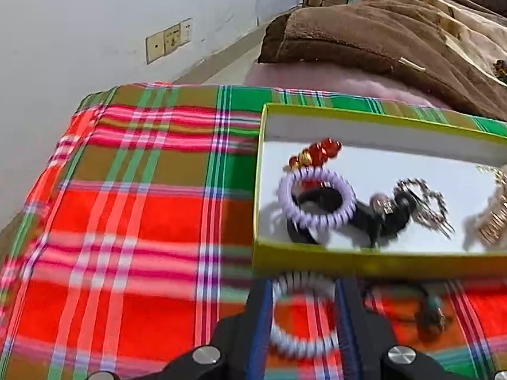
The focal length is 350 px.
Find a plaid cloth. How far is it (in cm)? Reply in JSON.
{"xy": [129, 256], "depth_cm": 20.3}
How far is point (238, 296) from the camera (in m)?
0.20
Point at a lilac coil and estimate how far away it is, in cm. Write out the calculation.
Location: (324, 176)
Edge pixels: (279, 198), (355, 197)
Apparent size = sqrt((355 - 279)^2 + (198 - 197)^2) = 76 px
True size: about 5.1 cm
Depth = focal length * true size / apparent size = 350 * 5.1 / 76 = 23.5 cm
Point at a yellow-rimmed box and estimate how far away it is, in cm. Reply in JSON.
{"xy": [385, 150], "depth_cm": 32.4}
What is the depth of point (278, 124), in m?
0.31
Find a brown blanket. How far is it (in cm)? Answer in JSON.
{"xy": [371, 39], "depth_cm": 48.3}
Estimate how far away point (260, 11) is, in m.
1.62
